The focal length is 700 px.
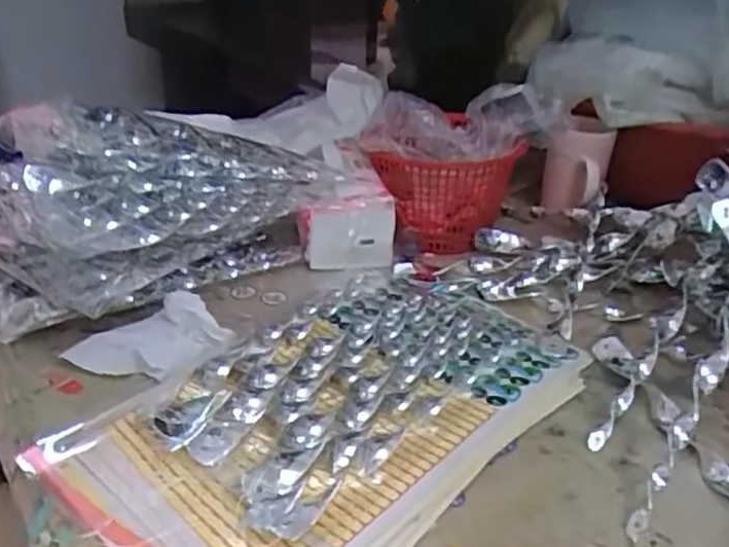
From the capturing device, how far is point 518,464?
51.2 centimetres

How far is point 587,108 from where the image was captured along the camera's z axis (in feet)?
2.958

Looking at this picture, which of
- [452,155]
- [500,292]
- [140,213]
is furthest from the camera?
[452,155]

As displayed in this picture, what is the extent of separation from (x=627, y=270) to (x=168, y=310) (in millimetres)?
479

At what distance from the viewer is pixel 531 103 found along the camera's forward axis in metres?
0.731

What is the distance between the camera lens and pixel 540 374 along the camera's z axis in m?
0.588

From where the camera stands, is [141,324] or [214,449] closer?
[214,449]

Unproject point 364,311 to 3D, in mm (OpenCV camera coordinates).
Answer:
(0, 36, 665)

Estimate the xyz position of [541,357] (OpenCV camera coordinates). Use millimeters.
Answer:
(156, 74, 615)

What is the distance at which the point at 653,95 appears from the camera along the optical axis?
93.2 cm

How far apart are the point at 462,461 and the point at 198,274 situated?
1.163ft

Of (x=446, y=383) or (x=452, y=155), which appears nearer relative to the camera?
(x=446, y=383)

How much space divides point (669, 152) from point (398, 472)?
57.4 cm

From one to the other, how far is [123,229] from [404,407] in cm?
27.6

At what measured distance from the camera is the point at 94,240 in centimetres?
56.8

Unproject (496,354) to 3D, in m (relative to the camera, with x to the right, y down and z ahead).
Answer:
(0.115, 0.070, 0.609)

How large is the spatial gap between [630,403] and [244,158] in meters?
0.430

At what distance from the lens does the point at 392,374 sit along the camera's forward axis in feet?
1.891

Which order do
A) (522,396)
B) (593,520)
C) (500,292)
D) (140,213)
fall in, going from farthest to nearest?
(500,292)
(140,213)
(522,396)
(593,520)

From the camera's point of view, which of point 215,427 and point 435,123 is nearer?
point 215,427

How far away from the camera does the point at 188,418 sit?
1.664 feet

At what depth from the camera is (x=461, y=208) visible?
807mm

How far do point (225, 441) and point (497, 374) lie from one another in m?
0.228
